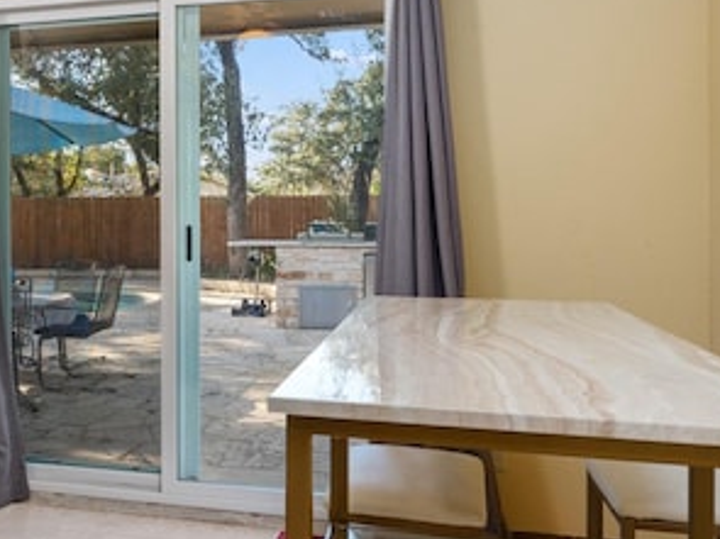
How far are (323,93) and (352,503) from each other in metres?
1.57

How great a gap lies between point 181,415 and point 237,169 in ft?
3.39

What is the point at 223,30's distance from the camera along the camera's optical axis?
7.87ft

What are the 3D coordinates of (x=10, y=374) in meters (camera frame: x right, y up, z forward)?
(-1.46, -0.43, 2.46)

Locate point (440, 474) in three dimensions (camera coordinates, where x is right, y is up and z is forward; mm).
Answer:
(169, -465, 1527)

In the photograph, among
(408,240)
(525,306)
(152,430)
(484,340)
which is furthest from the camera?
(152,430)

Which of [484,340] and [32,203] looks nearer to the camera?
[484,340]

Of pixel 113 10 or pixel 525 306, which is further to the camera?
pixel 113 10

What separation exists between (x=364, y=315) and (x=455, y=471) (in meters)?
0.41

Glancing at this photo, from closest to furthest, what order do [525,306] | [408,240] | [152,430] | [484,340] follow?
[484,340], [525,306], [408,240], [152,430]

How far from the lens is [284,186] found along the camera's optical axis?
8.08 feet

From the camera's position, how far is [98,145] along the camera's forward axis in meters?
2.50

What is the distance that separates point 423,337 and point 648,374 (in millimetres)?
409

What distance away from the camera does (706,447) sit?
0.89 meters

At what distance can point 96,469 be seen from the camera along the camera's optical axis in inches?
103

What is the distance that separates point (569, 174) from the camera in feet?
7.45

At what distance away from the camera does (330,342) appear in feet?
4.12

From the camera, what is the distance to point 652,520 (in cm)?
143

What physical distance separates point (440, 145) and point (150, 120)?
1205 millimetres

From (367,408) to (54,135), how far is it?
7.44 feet

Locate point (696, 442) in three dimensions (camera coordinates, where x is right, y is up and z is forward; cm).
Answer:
(41, -21, 86)

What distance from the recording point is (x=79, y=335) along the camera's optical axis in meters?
2.64

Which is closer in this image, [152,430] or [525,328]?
[525,328]
